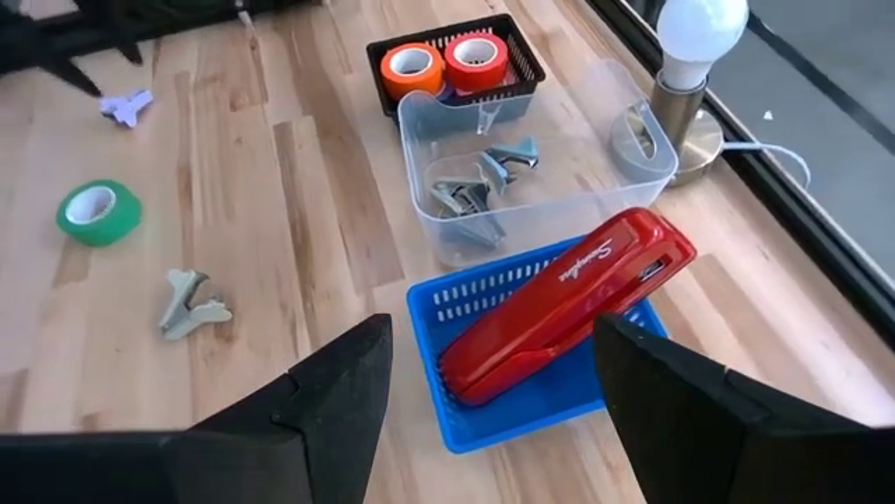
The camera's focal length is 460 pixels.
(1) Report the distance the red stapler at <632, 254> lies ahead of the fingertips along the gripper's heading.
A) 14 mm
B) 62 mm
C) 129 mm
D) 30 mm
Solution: C
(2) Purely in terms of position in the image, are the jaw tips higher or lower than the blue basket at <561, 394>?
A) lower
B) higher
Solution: B
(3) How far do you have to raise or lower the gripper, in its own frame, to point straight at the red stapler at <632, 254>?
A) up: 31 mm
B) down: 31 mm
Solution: B
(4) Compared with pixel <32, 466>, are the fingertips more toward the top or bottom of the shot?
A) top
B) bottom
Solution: A
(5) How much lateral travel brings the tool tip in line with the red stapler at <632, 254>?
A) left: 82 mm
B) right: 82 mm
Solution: B
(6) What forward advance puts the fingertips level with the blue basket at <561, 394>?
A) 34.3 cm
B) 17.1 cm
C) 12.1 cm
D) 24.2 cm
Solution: B
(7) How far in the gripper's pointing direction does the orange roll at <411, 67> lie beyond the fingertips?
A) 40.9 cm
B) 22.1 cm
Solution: A
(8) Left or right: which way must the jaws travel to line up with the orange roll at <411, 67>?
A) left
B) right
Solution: A
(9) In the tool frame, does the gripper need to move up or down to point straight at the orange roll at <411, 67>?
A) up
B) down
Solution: A
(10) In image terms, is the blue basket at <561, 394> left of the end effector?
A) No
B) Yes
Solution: A
